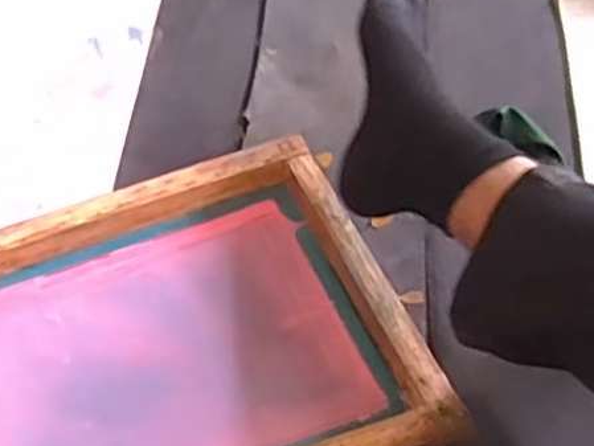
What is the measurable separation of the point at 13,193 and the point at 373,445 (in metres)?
0.467

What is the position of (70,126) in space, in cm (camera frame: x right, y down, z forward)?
(-26.5, -11.3, 92.9)

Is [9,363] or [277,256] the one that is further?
[277,256]

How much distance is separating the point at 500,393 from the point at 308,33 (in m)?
0.507

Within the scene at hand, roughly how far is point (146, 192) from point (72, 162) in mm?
132

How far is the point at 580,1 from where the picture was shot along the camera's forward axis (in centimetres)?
108.5

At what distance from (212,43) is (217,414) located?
1.619 ft

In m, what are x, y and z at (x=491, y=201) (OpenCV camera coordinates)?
(0.153, -0.016, 0.691)

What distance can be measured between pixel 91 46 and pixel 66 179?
21.1 cm

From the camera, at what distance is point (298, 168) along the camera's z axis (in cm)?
84.9

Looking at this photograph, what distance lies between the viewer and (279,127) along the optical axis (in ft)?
3.103

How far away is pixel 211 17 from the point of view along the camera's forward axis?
104.1cm

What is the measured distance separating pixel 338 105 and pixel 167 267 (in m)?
0.298

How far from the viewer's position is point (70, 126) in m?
0.929

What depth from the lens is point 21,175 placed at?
875mm

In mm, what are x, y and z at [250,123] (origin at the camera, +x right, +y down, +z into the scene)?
(-56, -113, 941)

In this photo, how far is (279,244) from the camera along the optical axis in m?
0.833

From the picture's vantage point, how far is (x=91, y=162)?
896 mm

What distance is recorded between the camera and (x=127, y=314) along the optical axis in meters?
0.770
